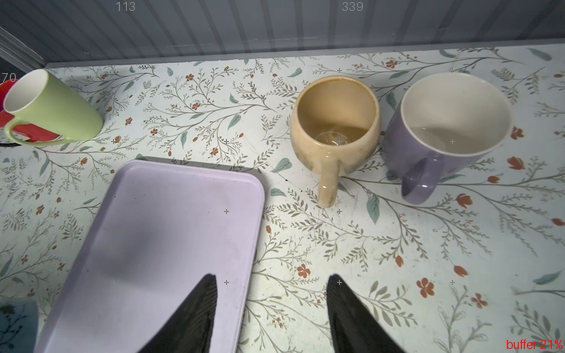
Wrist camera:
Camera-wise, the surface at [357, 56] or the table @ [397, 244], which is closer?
table @ [397, 244]
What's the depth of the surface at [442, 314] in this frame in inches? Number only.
7.8
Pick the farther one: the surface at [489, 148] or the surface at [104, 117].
surface at [104, 117]
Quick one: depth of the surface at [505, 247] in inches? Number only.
8.1
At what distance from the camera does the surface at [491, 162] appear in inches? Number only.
9.3
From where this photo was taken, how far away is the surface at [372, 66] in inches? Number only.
12.6
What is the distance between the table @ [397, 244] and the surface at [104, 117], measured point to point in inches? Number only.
22.0
